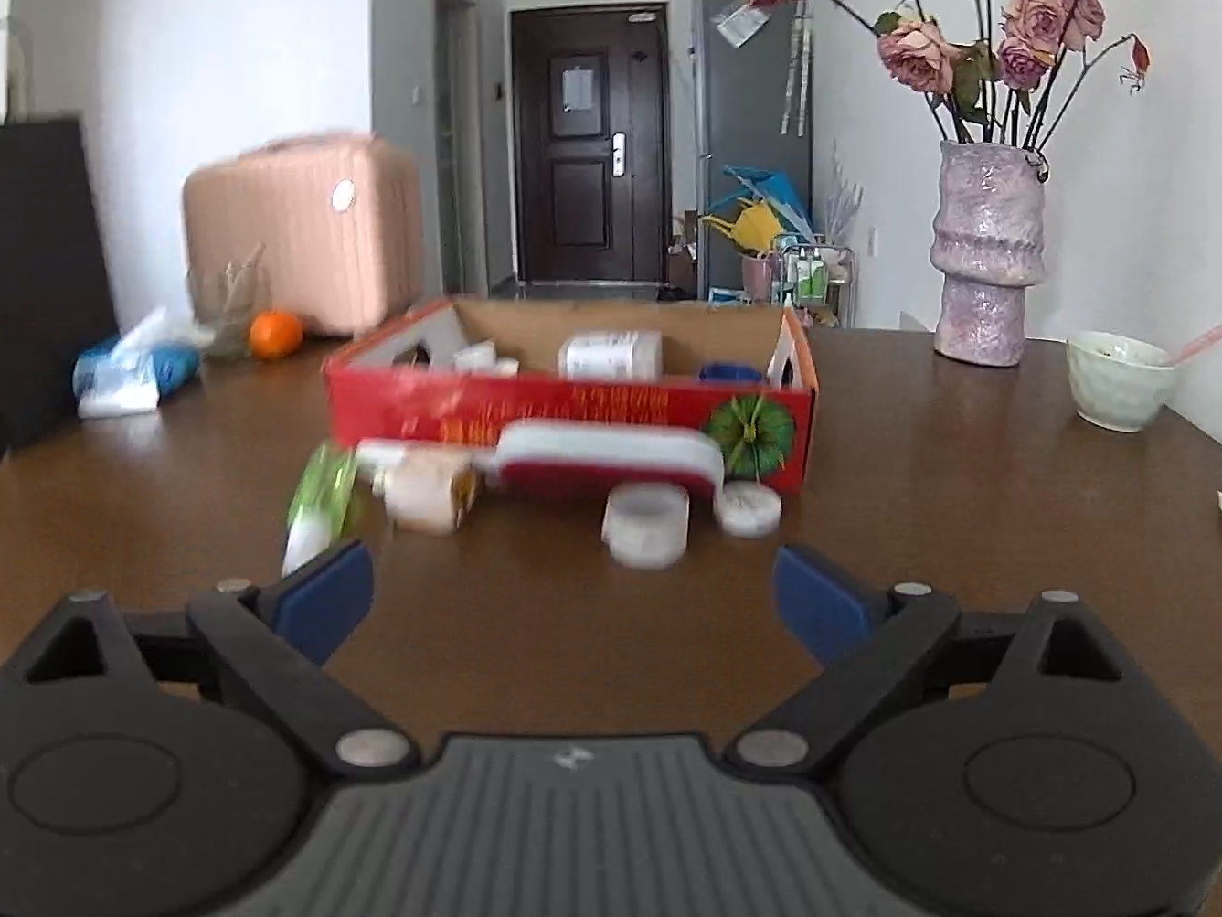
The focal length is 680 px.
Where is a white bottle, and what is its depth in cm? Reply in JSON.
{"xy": [608, 353], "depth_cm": 55.7}
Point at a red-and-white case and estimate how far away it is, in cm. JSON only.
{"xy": [606, 460], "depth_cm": 36.2}
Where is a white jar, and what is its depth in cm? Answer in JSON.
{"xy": [645, 524], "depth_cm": 33.3}
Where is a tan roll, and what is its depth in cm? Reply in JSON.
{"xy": [428, 492], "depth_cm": 36.7}
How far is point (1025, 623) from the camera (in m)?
0.073
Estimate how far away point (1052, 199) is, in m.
0.769
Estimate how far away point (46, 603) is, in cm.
27.8
